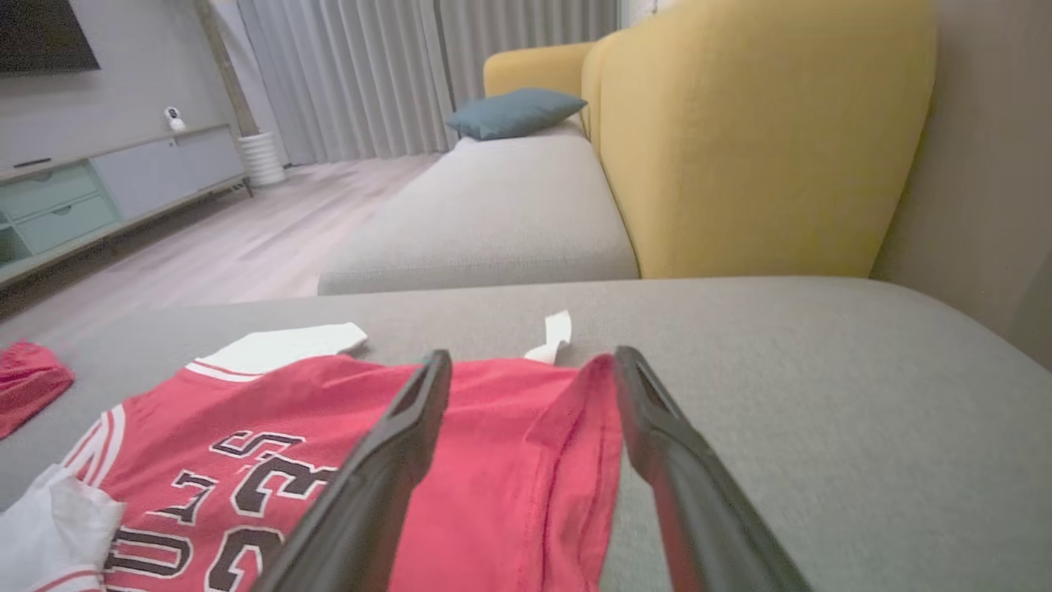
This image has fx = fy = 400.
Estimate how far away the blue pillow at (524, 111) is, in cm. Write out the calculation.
Physical size: about 52.6 cm
Endpoints: (456, 130), (576, 97)
Size in the image = sqrt((576 - 456)^2 + (130 - 97)^2) = 124 px
Depth = focal length * physical size / size in the image = 400 * 52.6 / 124 = 169.7 cm
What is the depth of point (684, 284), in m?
0.460
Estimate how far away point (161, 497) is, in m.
0.259
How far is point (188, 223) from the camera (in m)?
2.432
